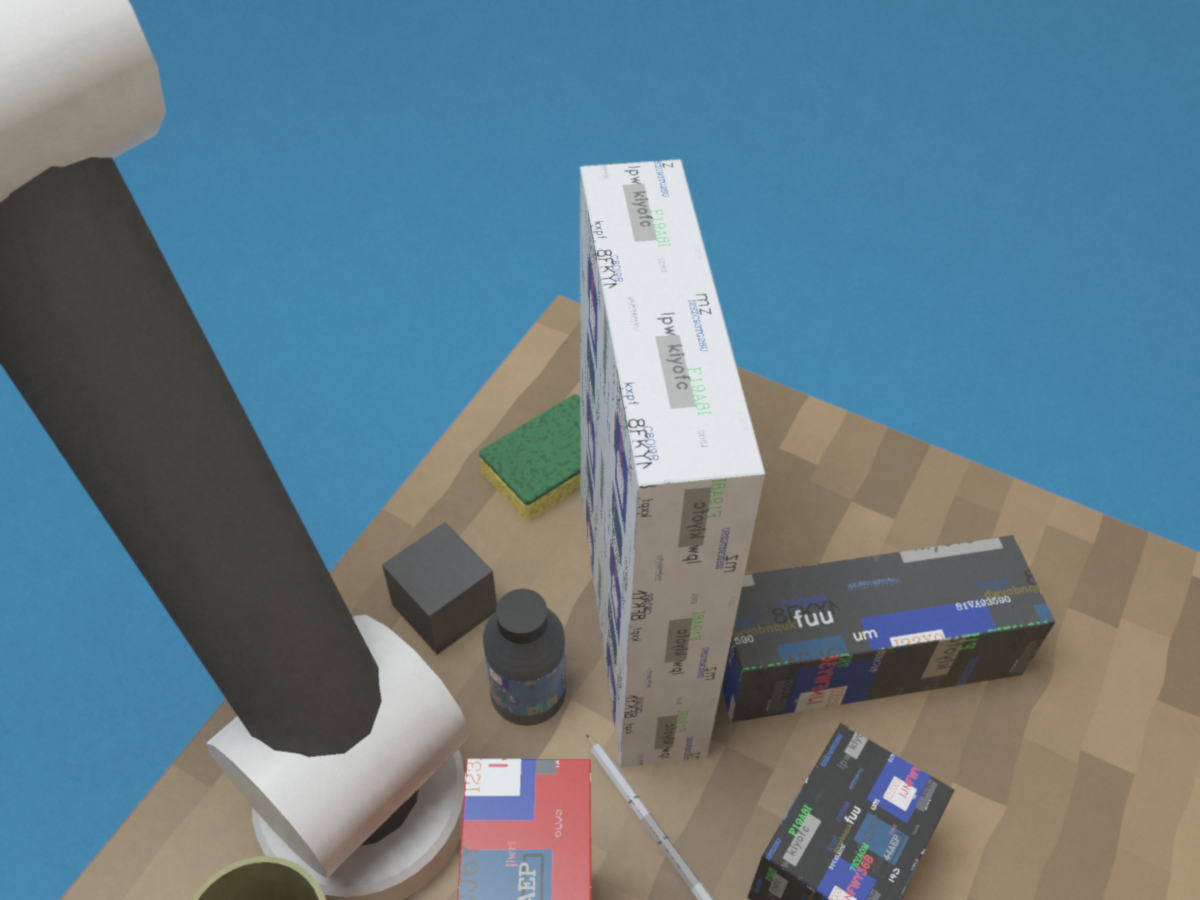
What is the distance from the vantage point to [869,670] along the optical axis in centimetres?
72.0

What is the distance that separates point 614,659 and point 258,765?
217mm

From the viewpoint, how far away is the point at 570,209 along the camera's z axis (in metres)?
2.173

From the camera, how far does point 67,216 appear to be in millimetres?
400

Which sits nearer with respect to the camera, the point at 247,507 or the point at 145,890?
the point at 247,507

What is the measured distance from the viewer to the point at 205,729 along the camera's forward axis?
2.423 ft

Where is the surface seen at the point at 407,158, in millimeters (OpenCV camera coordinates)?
(-374, -566, 2260)

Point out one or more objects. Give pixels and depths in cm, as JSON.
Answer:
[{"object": "sponge", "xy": [538, 459], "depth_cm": 84.3}]

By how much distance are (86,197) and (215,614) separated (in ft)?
0.633

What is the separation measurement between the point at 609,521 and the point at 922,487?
0.321 m

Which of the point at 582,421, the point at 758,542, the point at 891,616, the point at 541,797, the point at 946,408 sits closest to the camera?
the point at 541,797

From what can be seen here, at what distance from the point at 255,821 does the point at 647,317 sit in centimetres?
37.2

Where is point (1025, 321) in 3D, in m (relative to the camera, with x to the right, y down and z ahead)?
(0.734, -0.222, 2.006)

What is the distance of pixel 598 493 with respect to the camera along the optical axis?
0.702 metres

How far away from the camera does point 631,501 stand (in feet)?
1.731

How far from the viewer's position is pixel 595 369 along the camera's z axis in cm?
64.7

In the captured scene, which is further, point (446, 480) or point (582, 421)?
point (446, 480)

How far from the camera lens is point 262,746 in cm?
58.1
